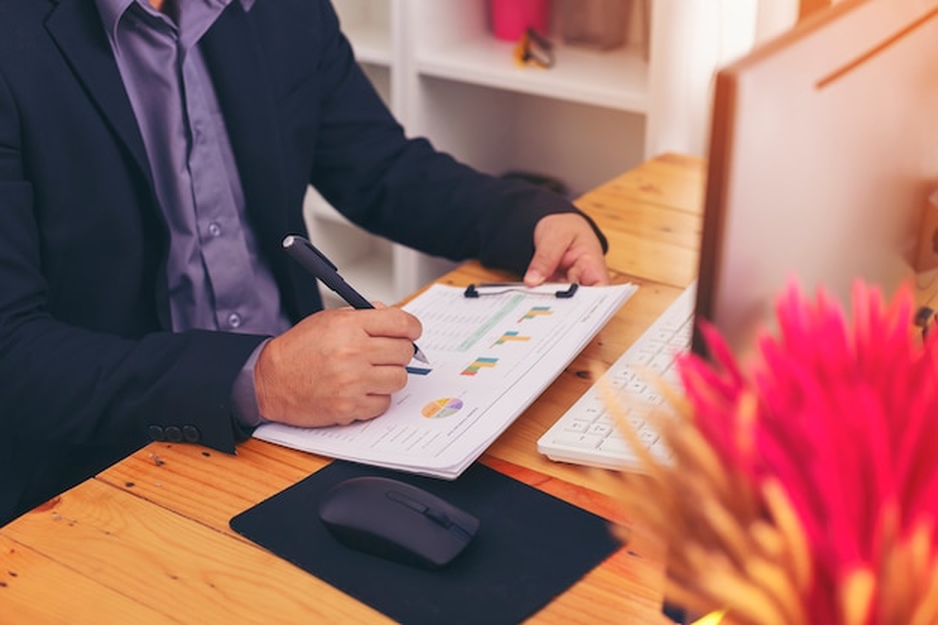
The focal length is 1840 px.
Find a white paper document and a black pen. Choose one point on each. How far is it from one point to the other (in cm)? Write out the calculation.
White paper document: at (468, 378), depth ~ 132.2 cm
Black pen: at (330, 276), depth ~ 134.8 cm
Gap in the image plane ~ 12.5 cm
Depth gap = 134.8 - 132.2 = 2.6 cm
Straight-line distance = sqrt(gap in the image plane**2 + depth gap**2) = sqrt(12.5**2 + 2.6**2) = 12.8 cm
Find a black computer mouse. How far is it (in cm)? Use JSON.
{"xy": [396, 522], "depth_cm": 114.7}
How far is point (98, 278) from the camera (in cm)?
148.9
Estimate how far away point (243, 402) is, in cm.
129.3
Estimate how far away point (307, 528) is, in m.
1.18
